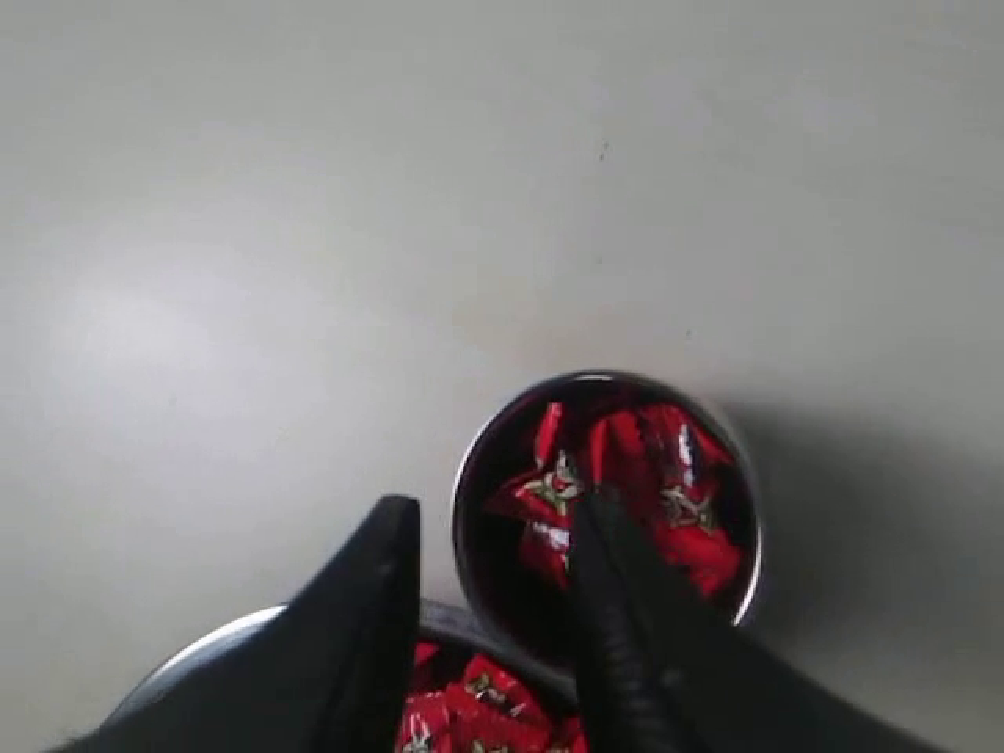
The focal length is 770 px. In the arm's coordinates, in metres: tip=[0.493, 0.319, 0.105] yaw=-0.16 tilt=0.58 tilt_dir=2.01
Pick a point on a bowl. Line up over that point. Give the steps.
Bowl: at (513, 603)
Where the gripper would land: (571, 517)
Offset right in the image ≈ -0.014 m
Offset up in the image ≈ -0.019 m
Image right, in the arm's axes = (cos(yaw), sin(yaw)) = (cos(-0.16), sin(-0.16)) = (0.987, -0.159)
Image up, in the arm's axes = (-sin(yaw), cos(yaw)) = (0.159, 0.987)
Move = offset right · image right + offset up · image up = -0.014 · (0.987, -0.159) + (-0.019) · (0.159, 0.987) = (-0.017, -0.017) m
New position = tip + move = (0.493, 0.319) + (-0.017, -0.017) = (0.476, 0.302) m
Distance to move = √((-0.017)² + (-0.017)²) = 0.024 m
Lined up before the move (within 0.02 m)? 0.024 ≥ 0.02, so no
